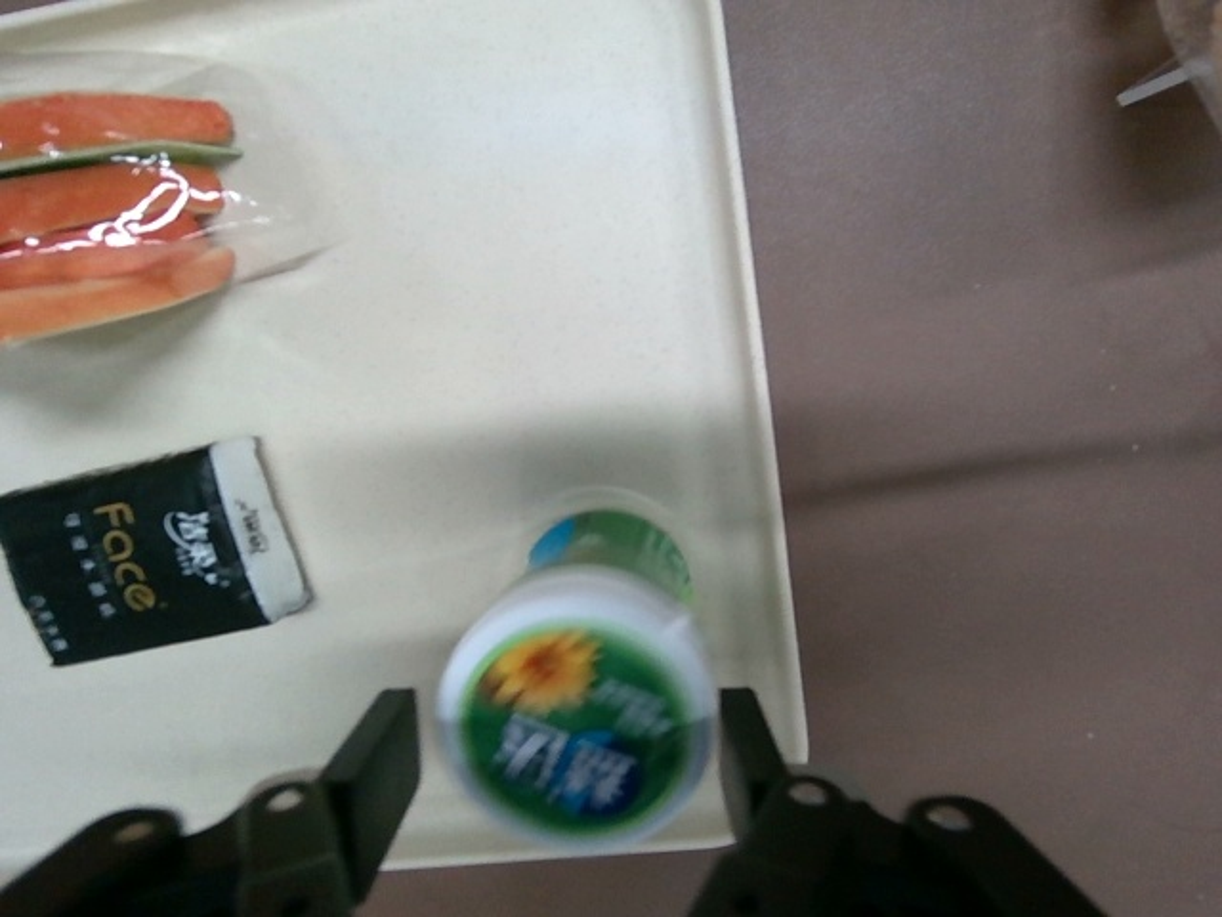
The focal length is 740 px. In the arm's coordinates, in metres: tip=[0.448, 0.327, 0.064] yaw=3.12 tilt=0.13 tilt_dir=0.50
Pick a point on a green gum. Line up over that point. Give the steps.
Green gum: at (575, 707)
Going straight down, the gripper lands at: (573, 712)
Offset right in the image ~ 0.004 m
Offset up in the image ~ 0.011 m
Image right, in the arm's axes = (cos(yaw), sin(yaw)) = (cos(3.12), sin(3.12)) = (-1.000, 0.022)
Image up, in the arm's axes = (-sin(yaw), cos(yaw)) = (-0.022, -1.000)
Move = offset right * image right + offset up * image up = 0.004 * (-1.000, 0.022) + 0.011 * (-0.022, -1.000) = (-0.004, -0.011) m
Target = tip + move = (0.448, 0.327) + (-0.004, -0.011) = (0.444, 0.316) m
Length of the move = sqrt((-0.004)**2 + (-0.011)**2) = 0.012 m
Already lined up (within 0.02 m)? 0.012 < 0.02, so yes
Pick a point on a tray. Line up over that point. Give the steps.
Tray: at (573, 289)
Going straight down, the gripper lands at: (573, 712)
Offset right in the image ~ -0.010 m
Offset up in the image ~ 0.090 m
Image right, in the arm's axes = (cos(yaw), sin(yaw)) = (cos(3.12), sin(3.12)) = (-1.000, 0.022)
Image up, in the arm's axes = (-sin(yaw), cos(yaw)) = (-0.022, -1.000)
Move = offset right * image right + offset up * image up = -0.010 * (-1.000, 0.022) + 0.090 * (-0.022, -1.000) = (0.008, -0.090) m
Target = tip + move = (0.448, 0.327) + (0.008, -0.090) = (0.456, 0.237) m
Length of the move = sqrt(0.008**2 + (-0.090)**2) = 0.090 m
Already lined up (within 0.02 m)? 0.090 >= 0.02, so no
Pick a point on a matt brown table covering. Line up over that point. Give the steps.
Matt brown table covering: at (993, 383)
Going straight down, the gripper lands at: (573, 712)
Offset right in the image ~ 0.108 m
Offset up in the image ~ 0.062 m
Image right, in the arm's axes = (cos(yaw), sin(yaw)) = (cos(3.12), sin(3.12)) = (-1.000, 0.022)
Image up, in the arm's axes = (-sin(yaw), cos(yaw)) = (-0.022, -1.000)
Move = offset right * image right + offset up * image up = 0.108 * (-1.000, 0.022) + 0.062 * (-0.022, -1.000) = (-0.109, -0.060) m
Target = tip + move = (0.448, 0.327) + (-0.109, -0.060) = (0.339, 0.267) m
Length of the move = sqrt((-0.109)**2 + (-0.060)**2) = 0.124 m
Already lined up (within 0.02 m)? 0.124 >= 0.02, so no
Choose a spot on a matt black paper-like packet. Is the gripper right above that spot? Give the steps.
Matt black paper-like packet: at (151, 551)
Going straight down, the gripper lands at: (573, 712)
Offset right in the image ~ -0.125 m
Offset up in the image ~ 0.020 m
Image right, in the arm's axes = (cos(yaw), sin(yaw)) = (cos(3.12), sin(3.12)) = (-1.000, 0.022)
Image up, in the arm's axes = (-sin(yaw), cos(yaw)) = (-0.022, -1.000)
Move = offset right * image right + offset up * image up = -0.125 * (-1.000, 0.022) + 0.020 * (-0.022, -1.000) = (0.125, -0.023) m
Target = tip + move = (0.448, 0.327) + (0.125, -0.023) = (0.573, 0.304) m
Length of the move = sqrt(0.125**2 + (-0.023)**2) = 0.127 m
Lined up (within 0.02 m)? 0.127 >= 0.02, so no
